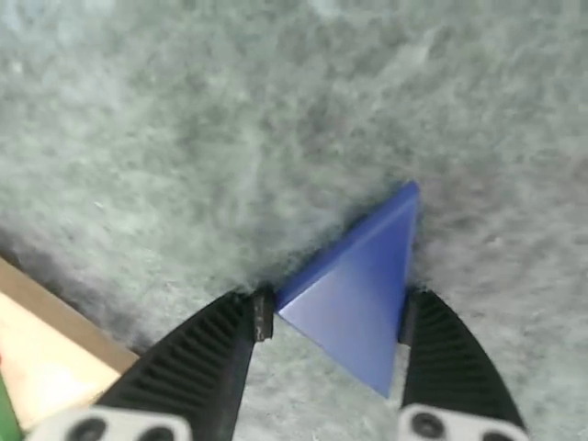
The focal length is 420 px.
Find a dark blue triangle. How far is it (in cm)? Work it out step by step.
Pixel: (344, 300)
Edge pixels: (299, 273), (405, 290)
Apparent size = sqrt((405 - 299)**2 + (290 - 273)**2) = 107 px
Real size ~ 2.8 cm
Depth = focal length * real size / apparent size = 420 * 2.8 / 107 = 11.0 cm
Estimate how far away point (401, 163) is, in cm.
9.6
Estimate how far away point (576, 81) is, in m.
0.086
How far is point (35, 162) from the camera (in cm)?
9.9
